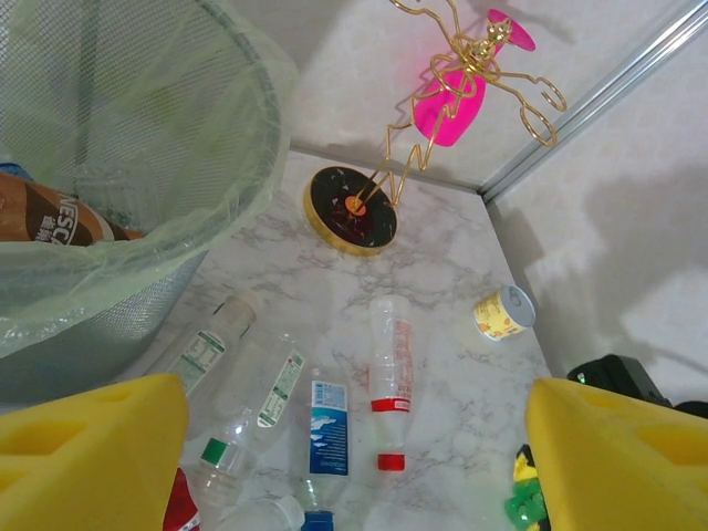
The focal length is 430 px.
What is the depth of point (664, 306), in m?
0.652
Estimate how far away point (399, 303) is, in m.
0.551
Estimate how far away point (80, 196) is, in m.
0.385
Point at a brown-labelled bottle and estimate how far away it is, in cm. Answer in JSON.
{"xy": [55, 216], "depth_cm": 29.0}
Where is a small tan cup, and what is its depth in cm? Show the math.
Pixel: (503, 313)
Edges: (476, 325), (530, 300)
Span in the image = sqrt((530 - 476)**2 + (325 - 300)**2) = 60 px
Physical span ~ 9.6 cm
Depth = focal length * physical span / span in the image = 430 * 9.6 / 60 = 68.8 cm
